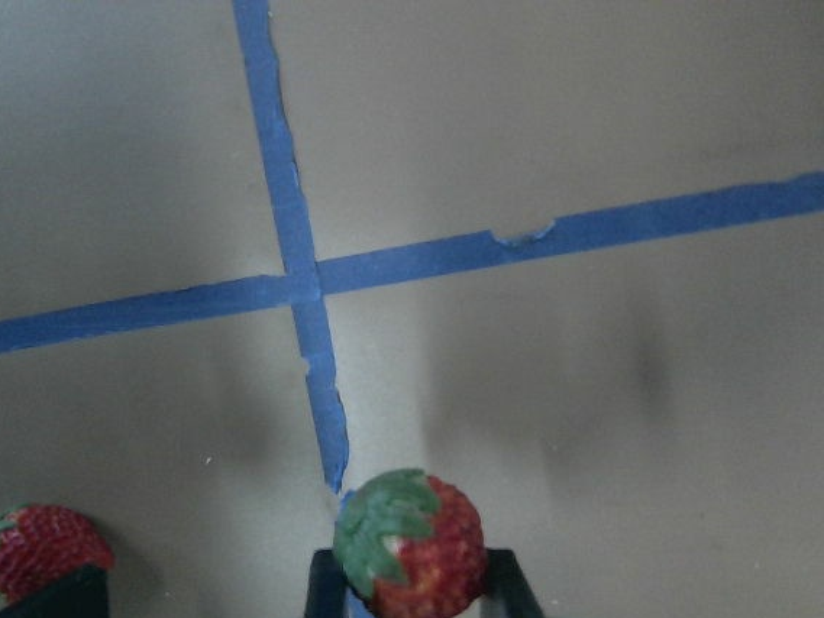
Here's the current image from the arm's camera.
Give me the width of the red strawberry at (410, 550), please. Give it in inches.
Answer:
around 1.2 in
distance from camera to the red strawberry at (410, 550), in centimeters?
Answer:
around 13.3 cm
